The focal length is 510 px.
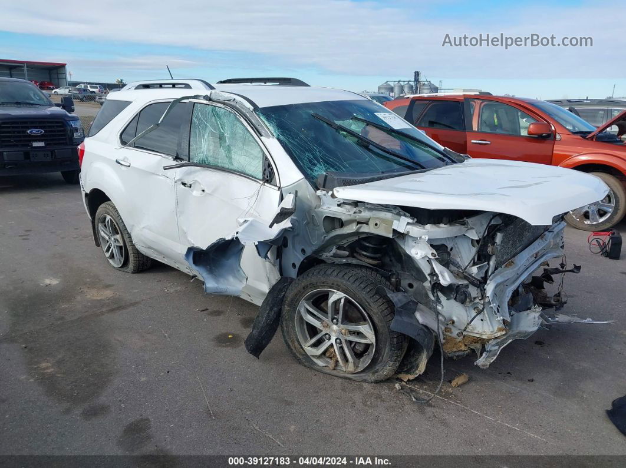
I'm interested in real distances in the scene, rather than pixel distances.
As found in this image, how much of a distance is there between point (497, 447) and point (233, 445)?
4.67 feet

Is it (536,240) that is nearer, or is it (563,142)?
(536,240)

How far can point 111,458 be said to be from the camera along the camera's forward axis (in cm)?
270

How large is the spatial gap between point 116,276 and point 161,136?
172 cm

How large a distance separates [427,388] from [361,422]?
0.58 meters

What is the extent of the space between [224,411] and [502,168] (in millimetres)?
2650

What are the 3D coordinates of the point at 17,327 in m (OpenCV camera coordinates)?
(-2.43, 0.77, 4.21)

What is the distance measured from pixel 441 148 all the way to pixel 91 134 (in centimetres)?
362

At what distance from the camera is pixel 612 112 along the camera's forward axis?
11000mm

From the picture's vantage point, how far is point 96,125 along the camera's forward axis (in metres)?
5.41

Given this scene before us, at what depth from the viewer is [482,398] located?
10.5ft

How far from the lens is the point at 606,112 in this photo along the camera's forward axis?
11.1m

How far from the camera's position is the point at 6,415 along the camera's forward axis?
3049mm

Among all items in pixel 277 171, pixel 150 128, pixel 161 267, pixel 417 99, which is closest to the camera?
pixel 277 171

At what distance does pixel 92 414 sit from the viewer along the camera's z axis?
3.07 meters

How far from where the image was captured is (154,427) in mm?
2939

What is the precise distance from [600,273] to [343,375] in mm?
3555

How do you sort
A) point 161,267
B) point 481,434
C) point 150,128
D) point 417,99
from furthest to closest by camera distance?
point 417,99 > point 161,267 > point 150,128 > point 481,434

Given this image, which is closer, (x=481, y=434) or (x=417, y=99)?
(x=481, y=434)

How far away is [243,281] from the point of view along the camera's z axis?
375cm

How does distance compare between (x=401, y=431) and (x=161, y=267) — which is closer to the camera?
(x=401, y=431)

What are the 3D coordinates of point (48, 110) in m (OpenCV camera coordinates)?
(-5.19, -2.43, 10.06)

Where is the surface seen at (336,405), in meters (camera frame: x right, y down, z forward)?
(0.14, 1.05, 3.12)
